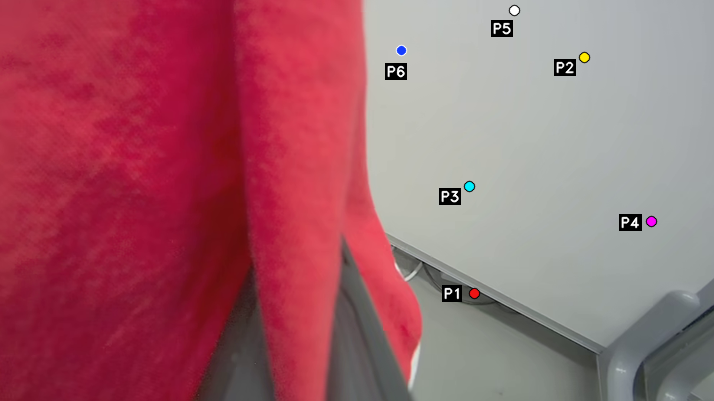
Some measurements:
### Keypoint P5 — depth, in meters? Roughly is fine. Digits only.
0.49

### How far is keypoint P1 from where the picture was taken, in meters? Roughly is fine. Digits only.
0.79

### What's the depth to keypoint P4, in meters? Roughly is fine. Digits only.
0.55

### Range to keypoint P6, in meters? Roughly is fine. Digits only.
0.58

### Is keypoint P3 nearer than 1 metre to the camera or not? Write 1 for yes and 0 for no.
1

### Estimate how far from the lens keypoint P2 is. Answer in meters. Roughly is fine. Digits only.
0.49

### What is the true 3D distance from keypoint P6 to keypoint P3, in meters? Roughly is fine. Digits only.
0.24

